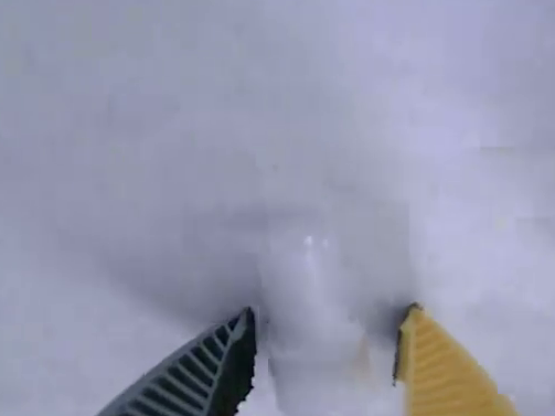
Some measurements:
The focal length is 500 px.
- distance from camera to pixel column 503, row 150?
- 111 mm
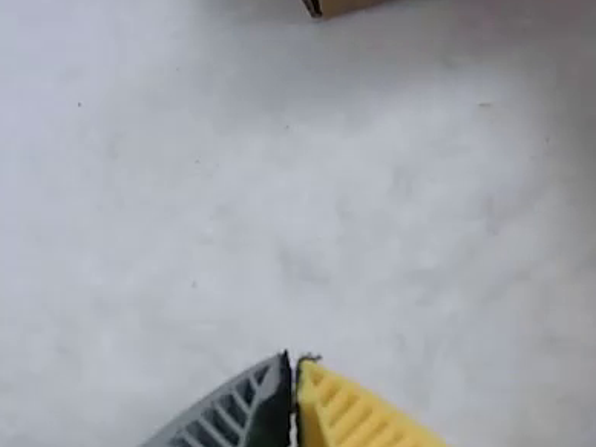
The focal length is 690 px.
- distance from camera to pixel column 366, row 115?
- 194 mm
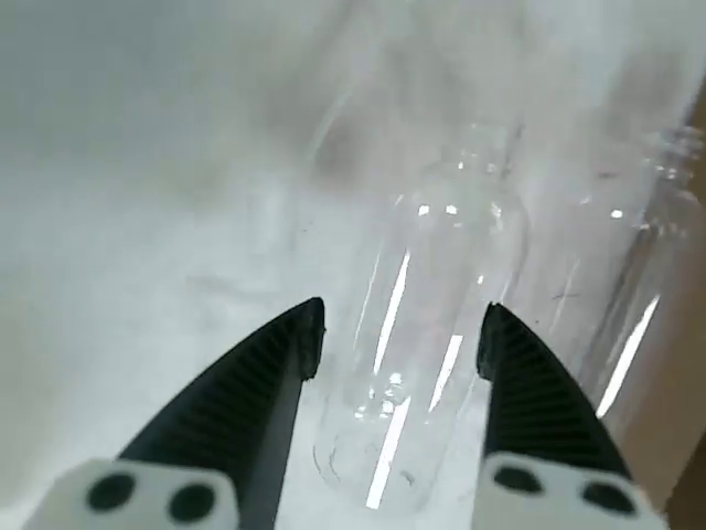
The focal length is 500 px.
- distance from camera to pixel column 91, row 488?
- 69 mm
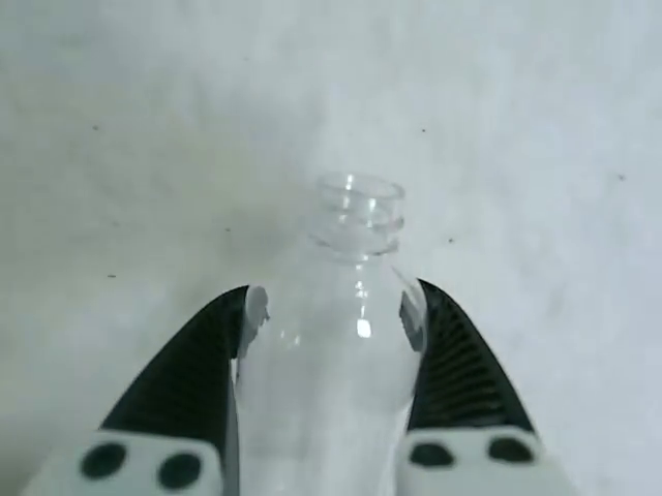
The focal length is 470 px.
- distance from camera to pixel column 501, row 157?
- 146 mm
